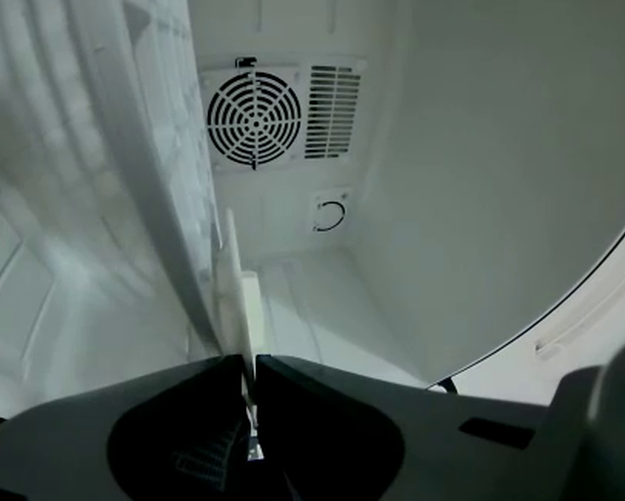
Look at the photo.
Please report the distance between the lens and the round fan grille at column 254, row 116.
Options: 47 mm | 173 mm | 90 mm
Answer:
173 mm
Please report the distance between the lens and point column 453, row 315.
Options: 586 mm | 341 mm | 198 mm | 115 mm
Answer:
198 mm
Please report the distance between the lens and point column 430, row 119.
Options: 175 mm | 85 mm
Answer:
175 mm
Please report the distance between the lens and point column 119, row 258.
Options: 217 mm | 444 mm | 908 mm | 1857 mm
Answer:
217 mm
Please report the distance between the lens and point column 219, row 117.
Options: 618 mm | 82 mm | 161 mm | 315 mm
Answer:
161 mm
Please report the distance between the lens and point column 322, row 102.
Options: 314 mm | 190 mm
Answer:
190 mm
